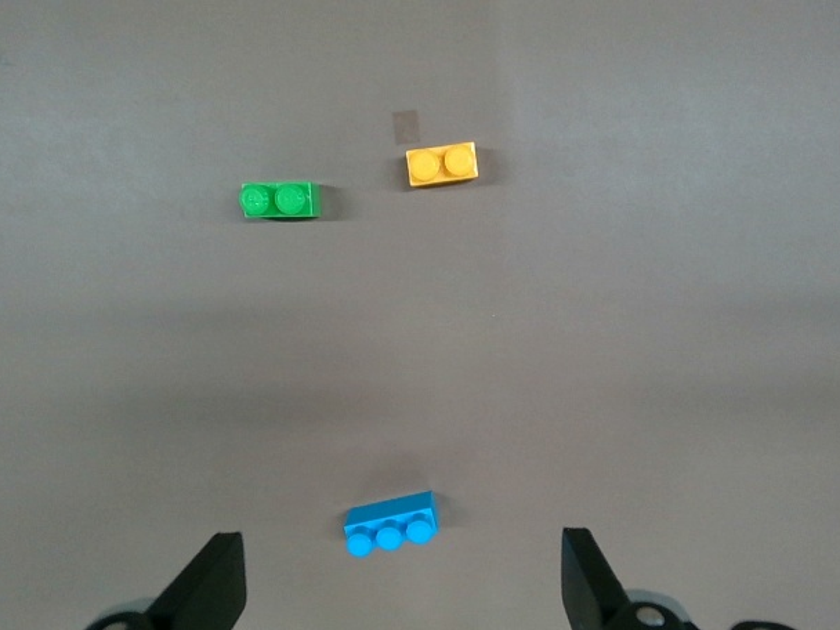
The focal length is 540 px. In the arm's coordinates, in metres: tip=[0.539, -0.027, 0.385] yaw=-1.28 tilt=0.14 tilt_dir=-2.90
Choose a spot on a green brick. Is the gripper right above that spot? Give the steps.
Green brick: at (261, 199)
Spot straight below the gripper: (431, 311)
Offset right in the picture ≈ -0.147 m
Offset up in the picture ≈ 0.113 m
Picture right, in the arm's axes = (cos(yaw), sin(yaw)) = (cos(-1.28), sin(-1.28)) = (0.287, -0.958)
Picture up, in the arm's axes = (-sin(yaw), cos(yaw)) = (0.958, 0.287)
Move = offset right * picture right + offset up * picture up = -0.147 * (0.287, -0.958) + 0.113 * (0.958, 0.287) = (0.066, 0.173) m
Target = tip + move = (0.539, -0.027) + (0.066, 0.173) = (0.605, 0.146) m
Length of the move = sqrt(0.066^2 + 0.173^2) = 0.185 m
Lined up (within 0.02 m)? 0.185 >= 0.02, so no
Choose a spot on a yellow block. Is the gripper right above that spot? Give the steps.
Yellow block: at (442, 165)
Spot straight below the gripper: (431, 311)
Offset right in the picture ≈ 0.014 m
Offset up in the picture ≈ 0.141 m
Picture right, in the arm's axes = (cos(yaw), sin(yaw)) = (cos(-1.28), sin(-1.28)) = (0.287, -0.958)
Picture up, in the arm's axes = (-sin(yaw), cos(yaw)) = (0.958, 0.287)
Move = offset right * picture right + offset up * picture up = 0.014 * (0.287, -0.958) + 0.141 * (0.958, 0.287) = (0.139, 0.027) m
Target = tip + move = (0.539, -0.027) + (0.139, 0.027) = (0.678, 0.000) m
Length of the move = sqrt(0.139^2 + 0.027^2) = 0.142 m
Lined up (within 0.02 m)? 0.142 >= 0.02, so no
